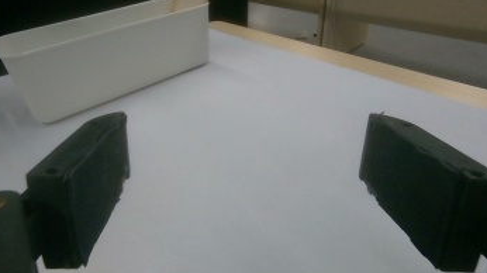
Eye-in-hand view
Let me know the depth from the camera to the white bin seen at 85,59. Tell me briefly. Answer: 36.4 centimeters or so.
